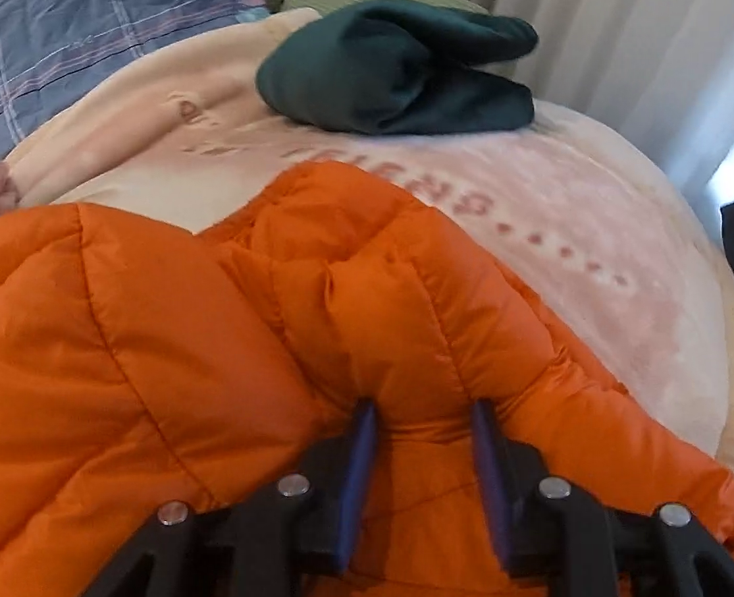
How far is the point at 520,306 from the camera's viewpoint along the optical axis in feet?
0.365

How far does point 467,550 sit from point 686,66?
1.004 meters

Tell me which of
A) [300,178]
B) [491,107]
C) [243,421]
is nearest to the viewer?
[243,421]

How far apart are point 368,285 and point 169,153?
379mm

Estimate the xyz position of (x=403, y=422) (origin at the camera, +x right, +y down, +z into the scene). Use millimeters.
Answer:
(10, 36, 113)

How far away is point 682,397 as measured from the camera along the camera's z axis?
191 mm

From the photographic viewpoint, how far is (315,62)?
0.308 meters

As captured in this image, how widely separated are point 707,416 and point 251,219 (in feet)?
0.926

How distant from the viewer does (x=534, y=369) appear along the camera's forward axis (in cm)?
10.7

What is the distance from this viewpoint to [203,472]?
0.285 ft

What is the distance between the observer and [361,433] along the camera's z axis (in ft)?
0.318

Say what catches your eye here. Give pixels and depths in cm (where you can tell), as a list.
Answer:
- folded dark green garment (405, 67): 28.5 cm
- orange puffer jacket (173, 364): 8.9 cm
- blue plaid quilt (48, 22)

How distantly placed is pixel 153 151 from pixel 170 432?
434 millimetres

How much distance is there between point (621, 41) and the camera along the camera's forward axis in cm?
65.0

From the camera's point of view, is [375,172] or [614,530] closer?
[614,530]

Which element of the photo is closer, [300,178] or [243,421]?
[243,421]

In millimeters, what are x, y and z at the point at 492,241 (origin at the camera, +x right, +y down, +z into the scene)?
(78, -36, 245)

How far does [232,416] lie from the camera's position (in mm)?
92
